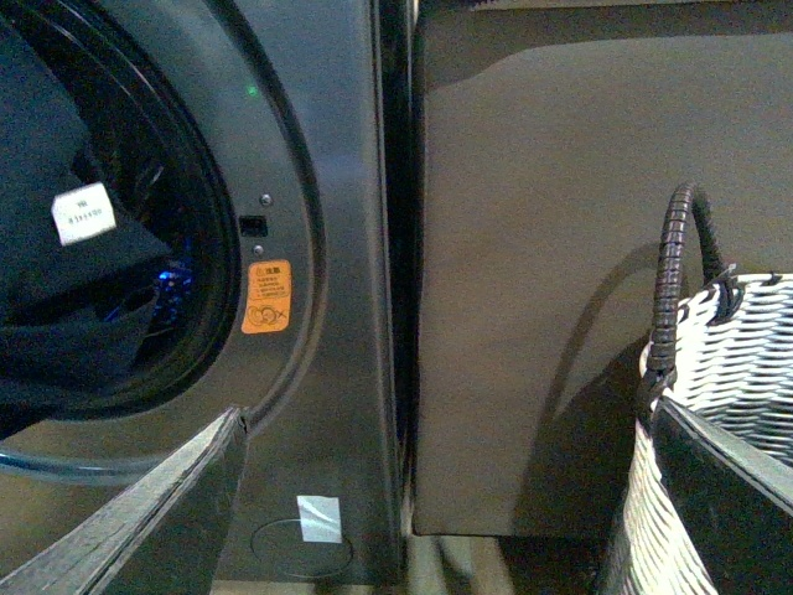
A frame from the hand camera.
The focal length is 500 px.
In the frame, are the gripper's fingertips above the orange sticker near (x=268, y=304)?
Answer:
No.
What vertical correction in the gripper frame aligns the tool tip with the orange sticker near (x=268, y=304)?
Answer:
It's 0.101 metres down.
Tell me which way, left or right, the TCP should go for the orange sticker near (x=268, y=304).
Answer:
Confirmed: left.
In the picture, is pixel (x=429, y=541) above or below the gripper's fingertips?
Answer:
Pixel (x=429, y=541) appears below the gripper's fingertips in the picture.
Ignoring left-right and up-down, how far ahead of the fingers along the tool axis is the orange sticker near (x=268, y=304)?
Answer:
It's 0.218 metres.
